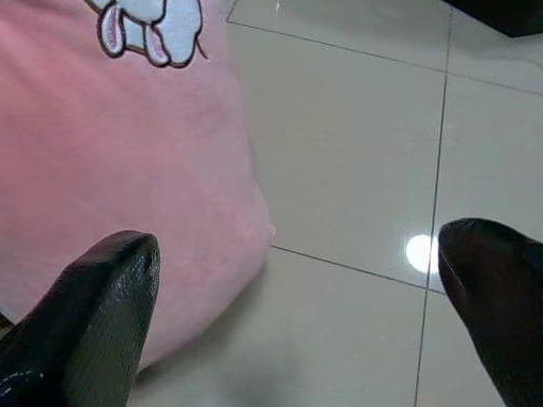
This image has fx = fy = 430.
the surface at (329, 265) or the surface at (514, 402) in front:
the surface at (514, 402)
the surface at (462, 245) distance from lens:
9.4 cm
the surface at (378, 311) vs the surface at (16, 339) farther:
the surface at (378, 311)
the surface at (321, 112) z distance from camera:
93.4 cm
estimated 3D distance, the surface at (321, 112) to the surface at (462, 245):
86.7 cm
